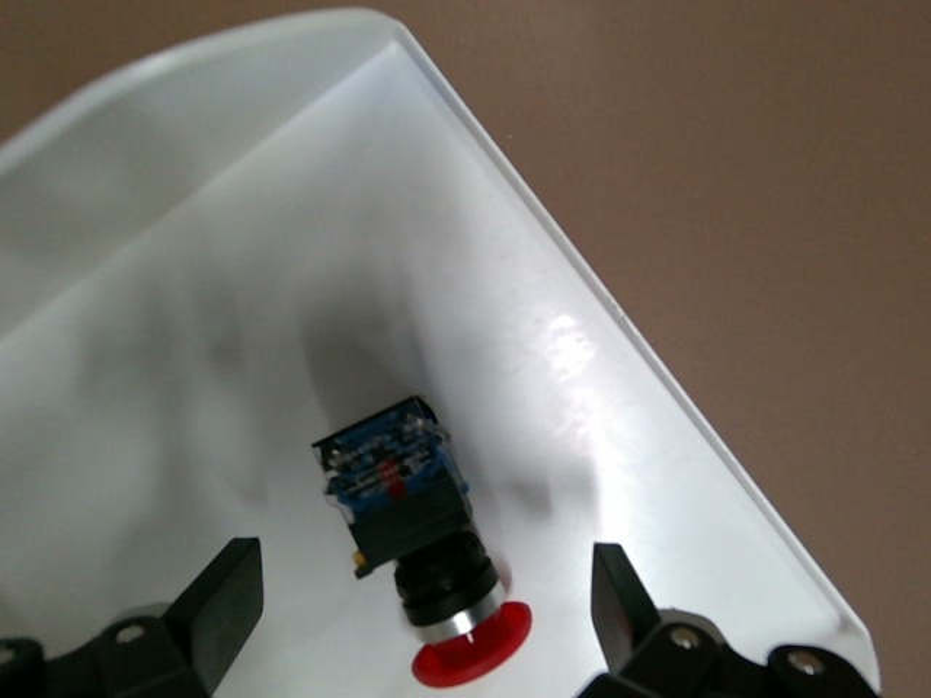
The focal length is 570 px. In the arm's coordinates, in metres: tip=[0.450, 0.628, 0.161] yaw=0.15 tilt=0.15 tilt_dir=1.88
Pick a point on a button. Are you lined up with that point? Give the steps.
Button: at (412, 528)
Going straight down, the gripper lands at: (432, 556)
Offset right in the picture ≈ -0.005 m
Offset up in the picture ≈ 0.009 m
Picture right, in the arm's axes = (cos(yaw), sin(yaw)) = (cos(0.15), sin(0.15)) = (0.989, 0.149)
Picture up, in the arm's axes = (-sin(yaw), cos(yaw)) = (-0.149, 0.989)
Move = offset right · picture right + offset up · picture up = -0.005 · (0.989, 0.149) + 0.009 · (-0.149, 0.989) = (-0.006, 0.008) m
Goal = tip + move = (0.450, 0.628) + (-0.006, 0.008) = (0.444, 0.636) m
Distance to move = √((-0.006)² + 0.008²) = 0.010 m
Lined up (within 0.02 m)? 0.010 < 0.02, so yes
